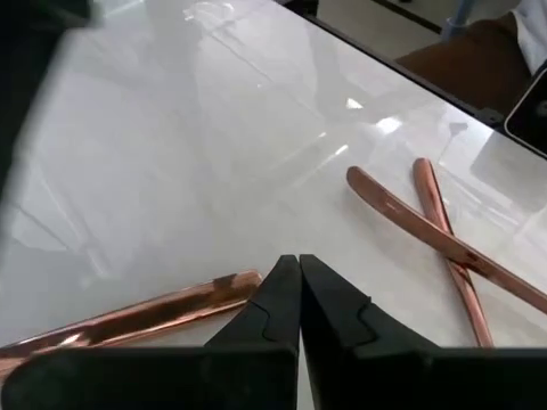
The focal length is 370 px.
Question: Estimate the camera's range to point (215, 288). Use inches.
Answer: about 6.0 in

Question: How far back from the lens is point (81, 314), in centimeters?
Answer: about 14.4 cm

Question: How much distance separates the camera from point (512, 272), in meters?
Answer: about 0.162 m

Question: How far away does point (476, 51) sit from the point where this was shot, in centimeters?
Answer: about 56.5 cm

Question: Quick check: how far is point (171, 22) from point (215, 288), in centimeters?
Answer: about 22.1 cm

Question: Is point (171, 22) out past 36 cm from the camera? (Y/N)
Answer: N

